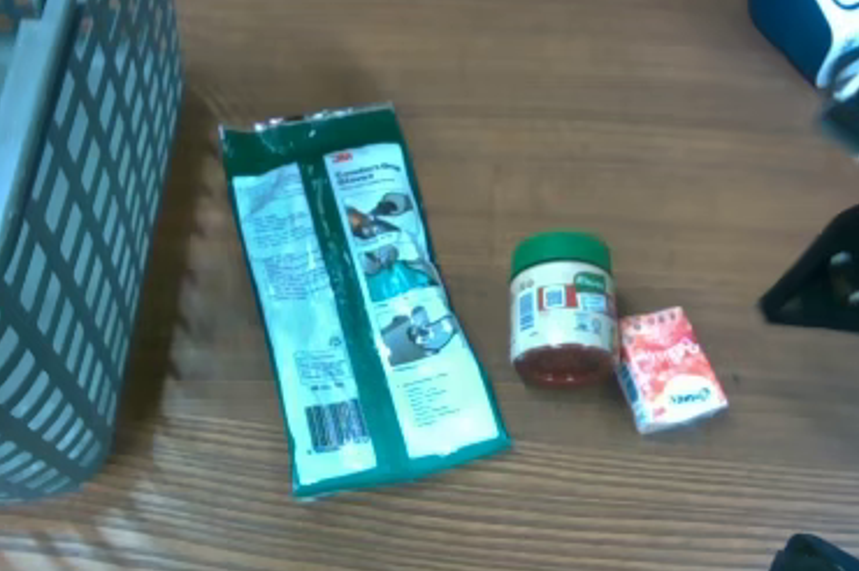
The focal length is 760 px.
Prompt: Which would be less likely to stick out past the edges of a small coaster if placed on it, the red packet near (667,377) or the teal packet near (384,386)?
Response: the red packet

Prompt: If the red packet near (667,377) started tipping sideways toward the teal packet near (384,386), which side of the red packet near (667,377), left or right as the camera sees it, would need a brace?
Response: left

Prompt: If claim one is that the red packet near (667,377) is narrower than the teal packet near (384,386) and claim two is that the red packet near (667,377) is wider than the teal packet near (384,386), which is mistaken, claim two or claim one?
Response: claim two

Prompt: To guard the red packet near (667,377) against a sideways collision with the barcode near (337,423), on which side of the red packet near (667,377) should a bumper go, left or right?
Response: left

